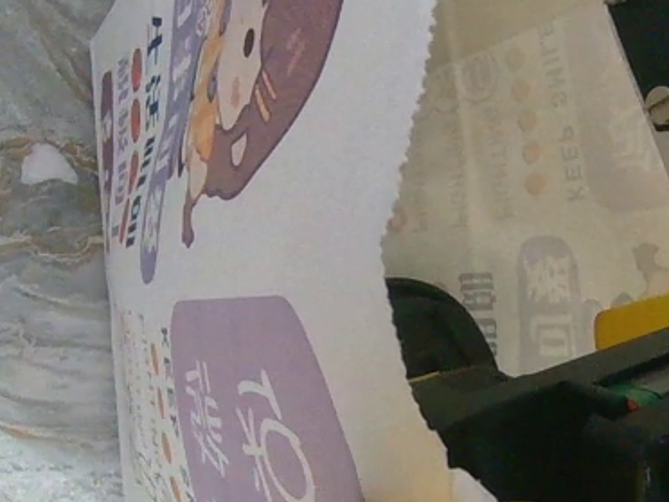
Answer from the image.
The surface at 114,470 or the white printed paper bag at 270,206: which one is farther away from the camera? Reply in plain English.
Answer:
Of the surface at 114,470 and the white printed paper bag at 270,206, the more distant from the viewpoint is the surface at 114,470.
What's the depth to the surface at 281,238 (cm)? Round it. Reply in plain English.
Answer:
The surface at 281,238 is at a depth of 12 centimetres.
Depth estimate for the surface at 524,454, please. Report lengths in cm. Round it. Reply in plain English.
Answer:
The distance between the lens and the surface at 524,454 is 9 centimetres.
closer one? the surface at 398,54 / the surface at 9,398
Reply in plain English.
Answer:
Of the surface at 398,54 and the surface at 9,398, the lower depth value goes to the surface at 398,54.
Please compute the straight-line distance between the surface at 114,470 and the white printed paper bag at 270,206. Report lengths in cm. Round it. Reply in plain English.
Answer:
distance from the surface at 114,470 to the white printed paper bag at 270,206 is roughly 24 centimetres
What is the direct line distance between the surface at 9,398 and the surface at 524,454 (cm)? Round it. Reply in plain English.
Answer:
The distance of the surface at 9,398 from the surface at 524,454 is about 27 centimetres.
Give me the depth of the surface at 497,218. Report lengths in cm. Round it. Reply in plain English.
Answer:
The camera's distance to the surface at 497,218 comes out to 27 centimetres.
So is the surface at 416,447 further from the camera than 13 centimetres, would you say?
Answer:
no
